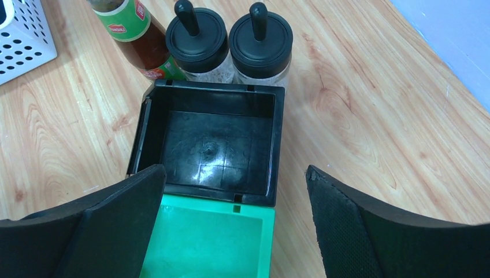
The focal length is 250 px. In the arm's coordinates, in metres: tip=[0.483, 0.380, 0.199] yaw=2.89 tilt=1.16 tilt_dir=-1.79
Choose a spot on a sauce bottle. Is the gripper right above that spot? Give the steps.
Sauce bottle: at (133, 27)
Going straight down, the gripper lands at: (246, 192)
Offset right in the picture ≈ -0.094 m
Offset up in the picture ≈ 0.132 m
Picture right, in the arm's axes = (cos(yaw), sin(yaw)) = (cos(2.89), sin(2.89)) = (-0.969, 0.249)
Picture up, in the arm's axes = (-sin(yaw), cos(yaw)) = (-0.249, -0.969)
Move = offset right × picture right + offset up × picture up = -0.094 × (-0.969, 0.249) + 0.132 × (-0.249, -0.969) = (0.058, -0.151) m
Goal = tip + move = (0.483, 0.380) + (0.058, -0.151) = (0.541, 0.229) m
Distance to move = √(0.058² + (-0.151)²) = 0.162 m
Lined up (within 0.02 m)? 0.162 ≥ 0.02, so no
